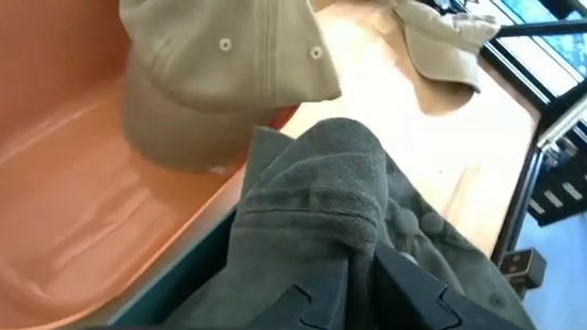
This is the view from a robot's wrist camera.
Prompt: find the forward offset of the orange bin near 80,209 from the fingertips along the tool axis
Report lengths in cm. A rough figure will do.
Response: 17 centimeters

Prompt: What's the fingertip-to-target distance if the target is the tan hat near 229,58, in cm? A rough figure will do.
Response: 18 centimeters

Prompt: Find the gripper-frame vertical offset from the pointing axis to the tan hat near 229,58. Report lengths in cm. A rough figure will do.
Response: up: 6 centimeters

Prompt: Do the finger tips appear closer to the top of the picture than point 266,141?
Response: nope

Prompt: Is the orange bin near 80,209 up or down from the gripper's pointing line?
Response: down

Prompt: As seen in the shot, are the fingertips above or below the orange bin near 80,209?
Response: below

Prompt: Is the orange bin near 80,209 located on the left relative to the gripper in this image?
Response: yep

